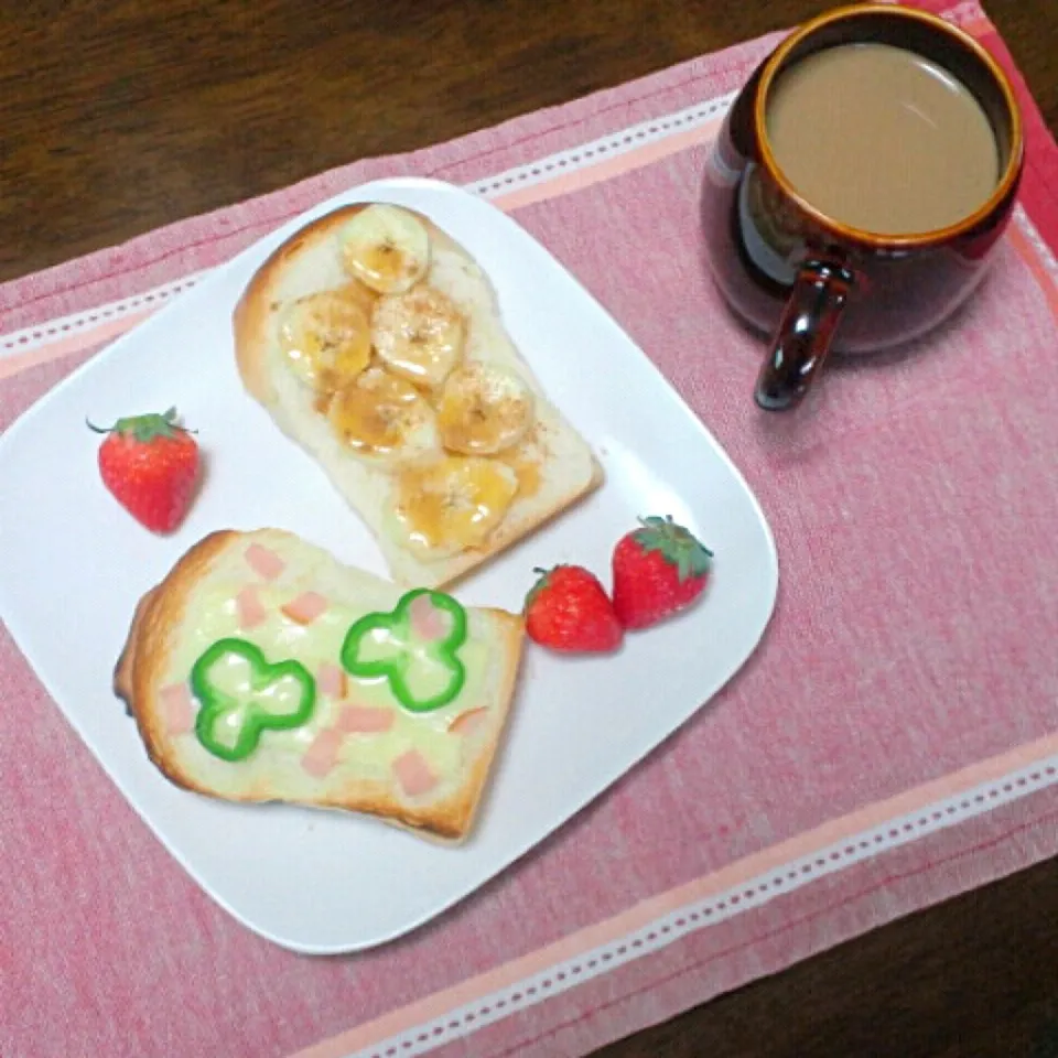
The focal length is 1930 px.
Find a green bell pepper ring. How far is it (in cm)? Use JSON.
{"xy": [406, 652], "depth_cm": 59.8}
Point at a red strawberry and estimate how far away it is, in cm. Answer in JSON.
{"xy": [150, 467], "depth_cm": 60.7}
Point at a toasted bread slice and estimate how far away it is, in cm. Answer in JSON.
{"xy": [320, 688], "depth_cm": 59.9}
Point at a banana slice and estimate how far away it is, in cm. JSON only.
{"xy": [452, 504], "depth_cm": 61.1}
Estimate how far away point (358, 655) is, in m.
0.598
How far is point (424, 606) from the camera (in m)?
0.601
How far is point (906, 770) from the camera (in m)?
0.617
